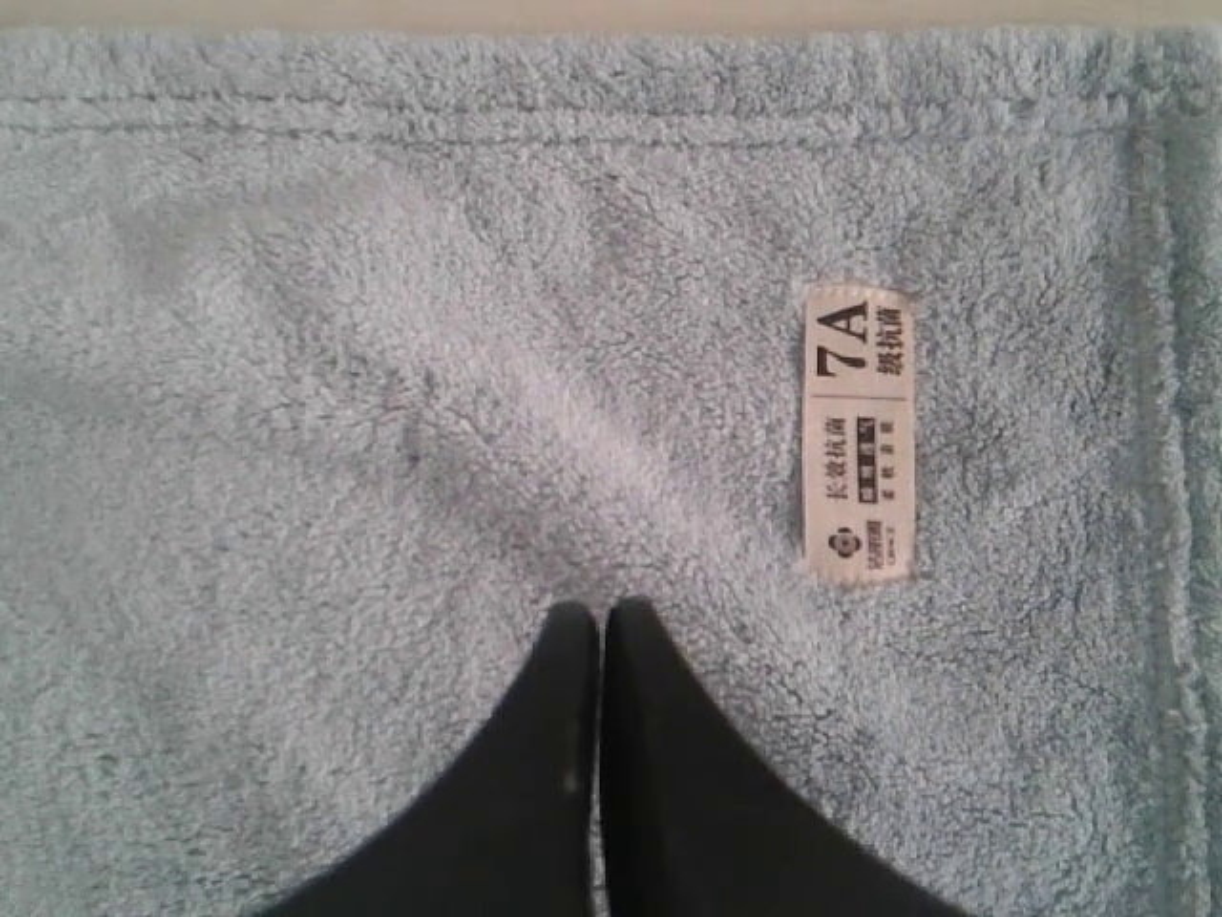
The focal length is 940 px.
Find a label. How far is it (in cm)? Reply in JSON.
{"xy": [860, 438], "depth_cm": 17.8}
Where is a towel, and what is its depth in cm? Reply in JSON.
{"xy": [401, 339], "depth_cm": 18.8}
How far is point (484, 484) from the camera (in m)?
0.181
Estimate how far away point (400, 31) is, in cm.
20.4
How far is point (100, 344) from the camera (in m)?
0.194
